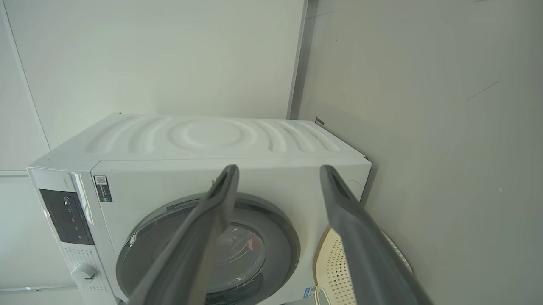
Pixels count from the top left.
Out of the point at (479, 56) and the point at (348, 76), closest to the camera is the point at (479, 56).
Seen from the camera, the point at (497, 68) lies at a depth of 12.5 in.
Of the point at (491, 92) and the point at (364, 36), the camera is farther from the point at (364, 36).
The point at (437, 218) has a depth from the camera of 16.0 in.
